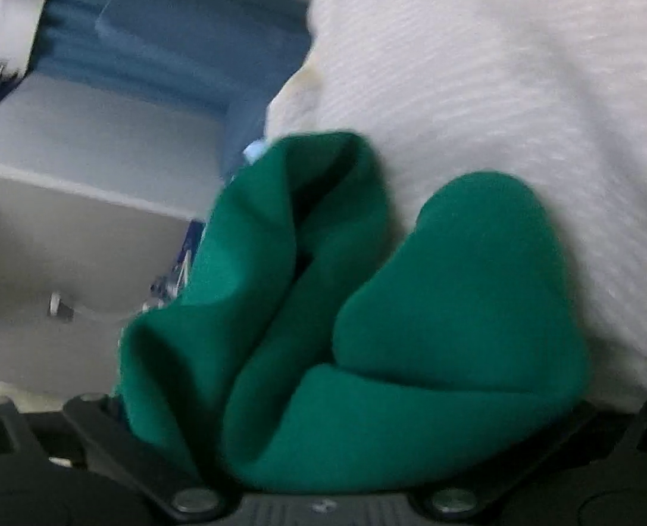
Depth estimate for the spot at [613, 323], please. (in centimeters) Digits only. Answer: 9.0
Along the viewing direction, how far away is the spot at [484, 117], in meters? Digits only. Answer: 0.129
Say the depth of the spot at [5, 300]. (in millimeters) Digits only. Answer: 1165
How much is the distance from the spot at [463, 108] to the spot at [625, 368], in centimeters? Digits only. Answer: 9.6
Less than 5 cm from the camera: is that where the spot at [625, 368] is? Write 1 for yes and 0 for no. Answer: 0
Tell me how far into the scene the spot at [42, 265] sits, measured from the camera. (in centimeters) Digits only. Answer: 120.1
